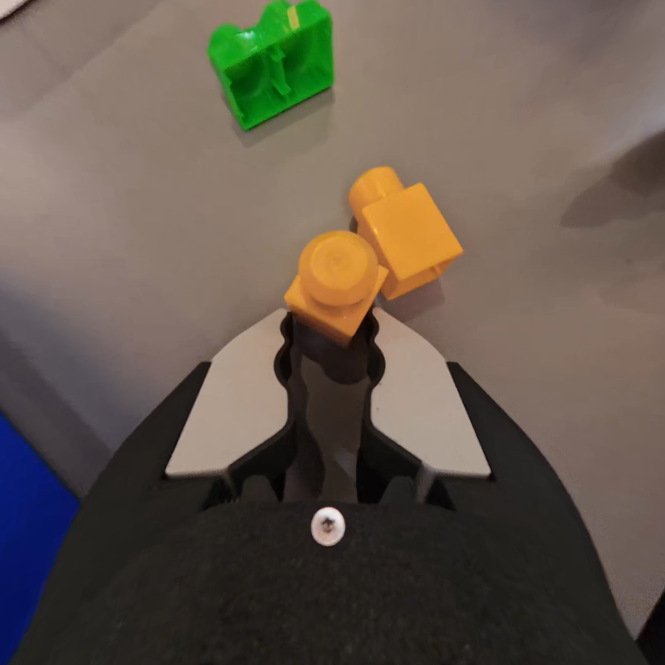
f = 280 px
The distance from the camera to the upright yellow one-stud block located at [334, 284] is 9cm.
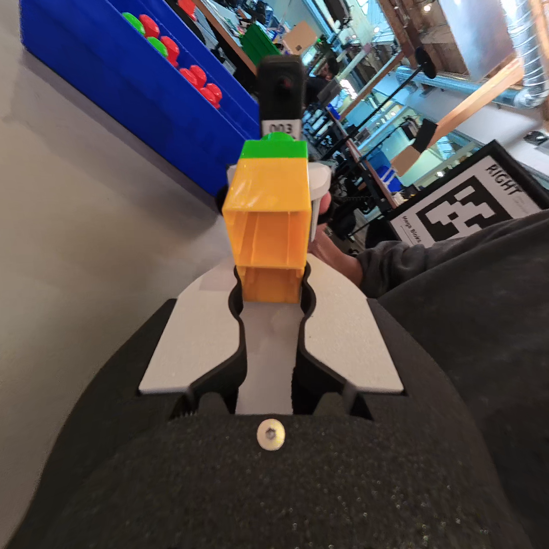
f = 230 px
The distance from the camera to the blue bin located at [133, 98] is 27cm.
